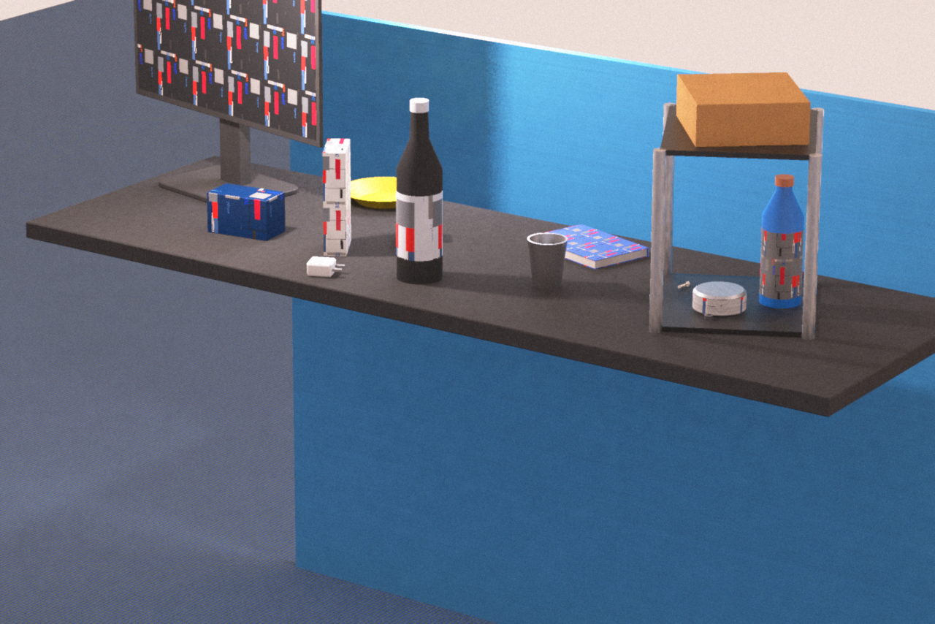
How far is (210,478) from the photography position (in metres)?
6.921

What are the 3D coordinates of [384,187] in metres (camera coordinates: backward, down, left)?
(-5.738, -0.224, 0.149)

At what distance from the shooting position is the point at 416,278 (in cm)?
523.0

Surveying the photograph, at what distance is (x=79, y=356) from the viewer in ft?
25.212

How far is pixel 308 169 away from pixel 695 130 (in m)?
1.411

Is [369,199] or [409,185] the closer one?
[409,185]

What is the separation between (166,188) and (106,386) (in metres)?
1.798

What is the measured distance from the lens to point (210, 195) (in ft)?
17.987

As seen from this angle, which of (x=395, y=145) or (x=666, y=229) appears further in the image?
(x=395, y=145)

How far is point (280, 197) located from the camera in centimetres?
547.9

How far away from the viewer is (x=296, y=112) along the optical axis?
18.261 feet

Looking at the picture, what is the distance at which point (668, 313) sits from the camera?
5069 mm

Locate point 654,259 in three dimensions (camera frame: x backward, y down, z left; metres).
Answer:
(-4.963, -0.082, -0.290)

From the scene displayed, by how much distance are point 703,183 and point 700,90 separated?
0.687m

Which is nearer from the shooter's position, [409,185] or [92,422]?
[409,185]

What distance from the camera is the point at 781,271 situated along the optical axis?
507.4cm

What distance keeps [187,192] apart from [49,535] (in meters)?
1.188
